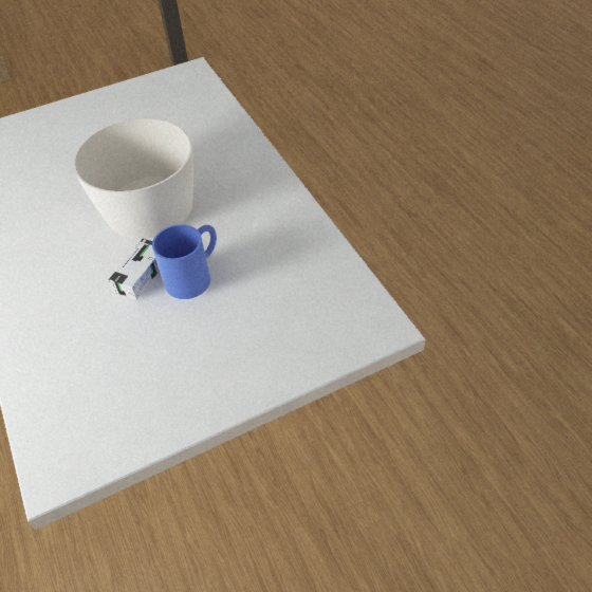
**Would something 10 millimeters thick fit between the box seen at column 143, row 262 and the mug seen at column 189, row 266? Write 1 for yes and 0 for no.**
1

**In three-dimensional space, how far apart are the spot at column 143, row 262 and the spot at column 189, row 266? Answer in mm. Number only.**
101

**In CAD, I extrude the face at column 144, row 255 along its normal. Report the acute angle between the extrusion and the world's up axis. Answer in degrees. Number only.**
0

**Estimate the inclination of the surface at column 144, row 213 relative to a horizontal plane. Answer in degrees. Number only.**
81

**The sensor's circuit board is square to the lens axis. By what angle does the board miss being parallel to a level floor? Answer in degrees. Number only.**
40

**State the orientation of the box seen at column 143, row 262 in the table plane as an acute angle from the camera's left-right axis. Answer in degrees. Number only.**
65

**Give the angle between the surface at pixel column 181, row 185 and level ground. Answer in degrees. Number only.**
82

